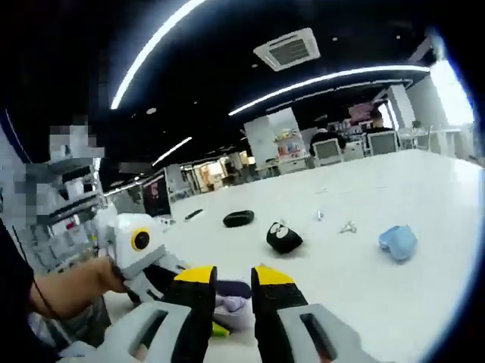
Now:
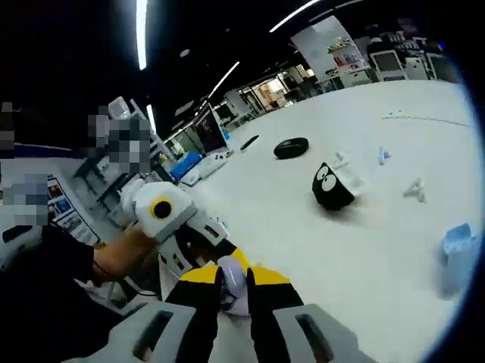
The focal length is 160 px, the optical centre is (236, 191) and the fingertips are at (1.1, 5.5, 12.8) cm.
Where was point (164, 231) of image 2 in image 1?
[137, 264]
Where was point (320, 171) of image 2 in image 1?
[273, 227]
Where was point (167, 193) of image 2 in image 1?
[148, 224]
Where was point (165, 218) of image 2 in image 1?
[142, 250]
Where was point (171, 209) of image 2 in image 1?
[149, 242]
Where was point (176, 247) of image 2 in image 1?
[149, 283]
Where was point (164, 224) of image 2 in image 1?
[140, 256]
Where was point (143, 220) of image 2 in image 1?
[121, 248]
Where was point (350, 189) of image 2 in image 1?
[299, 234]
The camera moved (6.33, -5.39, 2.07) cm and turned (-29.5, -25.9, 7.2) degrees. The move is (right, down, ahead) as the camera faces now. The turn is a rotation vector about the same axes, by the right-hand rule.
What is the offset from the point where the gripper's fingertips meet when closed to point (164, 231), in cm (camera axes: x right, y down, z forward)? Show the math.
Same point in image 1: (137, 264)
Lens distortion: too large to triangulate
Depth: about 18.0 cm
Right of the camera: about -8.9 cm
Down from the camera: about 4.9 cm
Offset = (right, down, depth) - fingertips = (-8.9, 4.9, 18.0) - (1.1, 5.5, 12.8) = (-10.0, -0.6, 5.2) cm
Between the fingers? no
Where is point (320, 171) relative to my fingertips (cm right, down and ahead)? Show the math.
Same point in image 1: (273, 227)
Lens distortion: too large to triangulate
Depth: about 18.2 cm
Right of the camera: about 10.7 cm
Down from the camera: about -2.6 cm
Offset = (right, down, depth) - fingertips = (10.7, -2.6, 18.2) - (1.1, 5.5, 12.8) = (9.6, -8.1, 5.4) cm
Between the fingers? no
